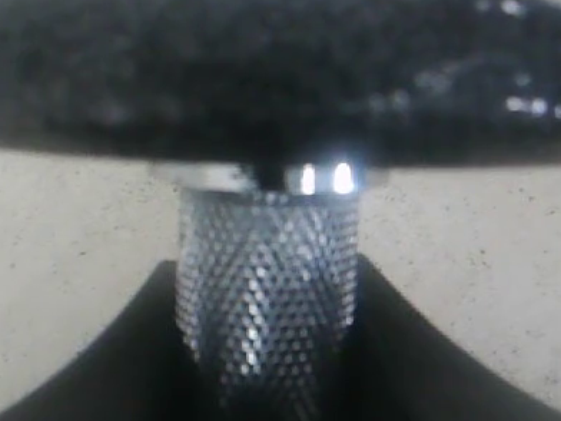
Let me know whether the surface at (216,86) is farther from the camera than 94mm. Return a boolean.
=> False
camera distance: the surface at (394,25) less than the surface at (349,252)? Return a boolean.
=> True
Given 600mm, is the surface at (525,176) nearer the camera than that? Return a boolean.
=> True
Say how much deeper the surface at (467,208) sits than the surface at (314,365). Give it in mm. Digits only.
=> 133
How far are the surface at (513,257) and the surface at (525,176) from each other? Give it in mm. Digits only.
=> 28
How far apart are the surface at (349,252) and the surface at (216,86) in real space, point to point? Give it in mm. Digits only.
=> 41
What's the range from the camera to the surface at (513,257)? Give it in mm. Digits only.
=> 222
